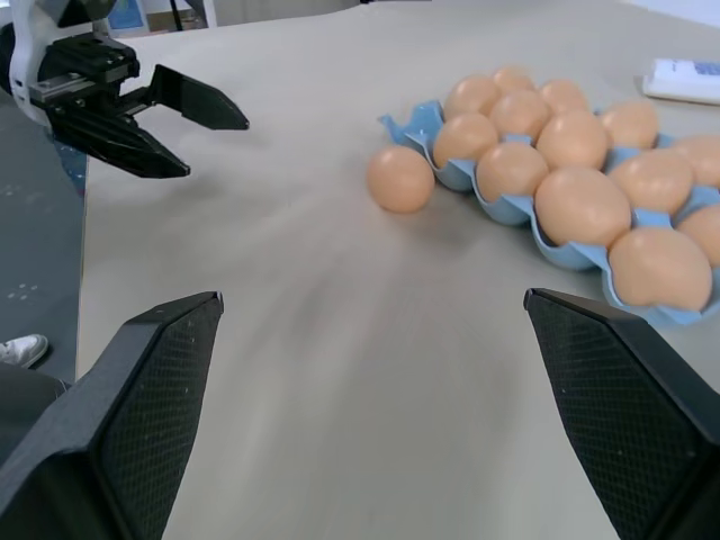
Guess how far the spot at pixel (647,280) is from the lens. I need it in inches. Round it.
about 8 inches
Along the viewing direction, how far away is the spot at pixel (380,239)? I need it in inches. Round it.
about 11 inches
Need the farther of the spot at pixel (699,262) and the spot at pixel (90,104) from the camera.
the spot at pixel (90,104)
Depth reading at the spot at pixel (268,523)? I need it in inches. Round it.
about 6 inches
